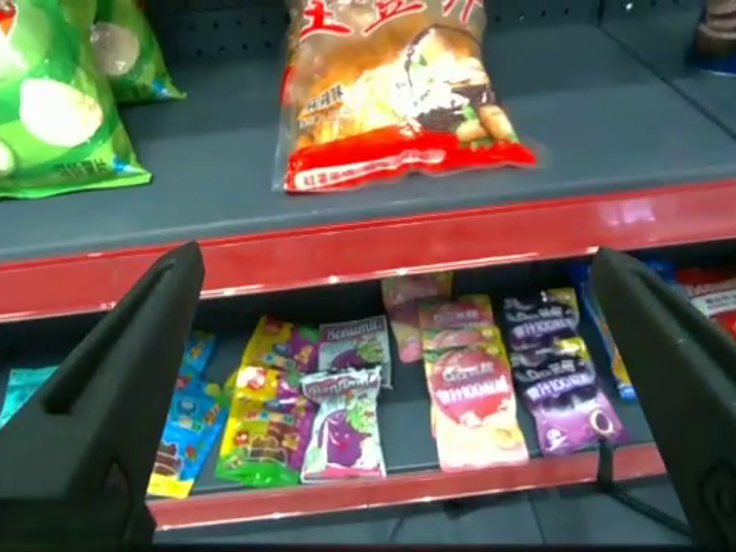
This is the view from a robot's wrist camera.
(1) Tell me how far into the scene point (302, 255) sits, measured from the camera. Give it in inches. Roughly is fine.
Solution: Approximately 13 inches.
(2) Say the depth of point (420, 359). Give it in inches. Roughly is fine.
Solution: Approximately 28 inches.
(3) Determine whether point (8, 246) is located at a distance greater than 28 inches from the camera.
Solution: No.
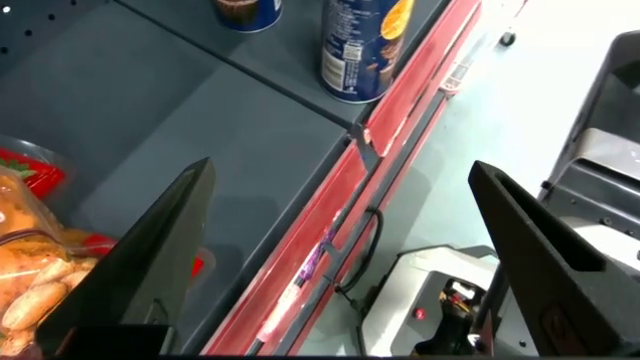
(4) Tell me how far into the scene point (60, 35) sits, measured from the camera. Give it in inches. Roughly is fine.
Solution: Approximately 12 inches.
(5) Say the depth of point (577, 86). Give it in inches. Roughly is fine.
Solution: Approximately 57 inches.
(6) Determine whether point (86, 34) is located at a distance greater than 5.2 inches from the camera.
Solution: Yes.
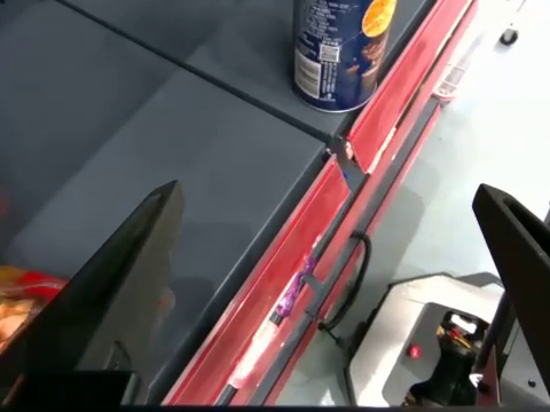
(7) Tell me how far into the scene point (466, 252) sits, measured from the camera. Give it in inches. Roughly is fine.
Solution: Approximately 43 inches.
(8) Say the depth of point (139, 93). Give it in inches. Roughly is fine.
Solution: Approximately 12 inches.
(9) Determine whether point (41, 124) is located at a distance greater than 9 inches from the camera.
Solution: Yes.
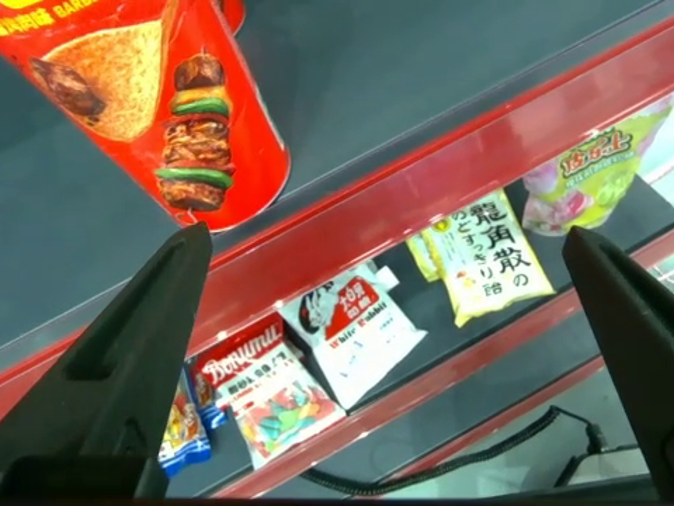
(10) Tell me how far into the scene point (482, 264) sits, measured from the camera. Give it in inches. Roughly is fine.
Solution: Approximately 23 inches.
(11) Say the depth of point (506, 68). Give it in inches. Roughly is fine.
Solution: Approximately 9 inches.
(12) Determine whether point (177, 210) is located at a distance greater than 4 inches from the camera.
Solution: Yes.
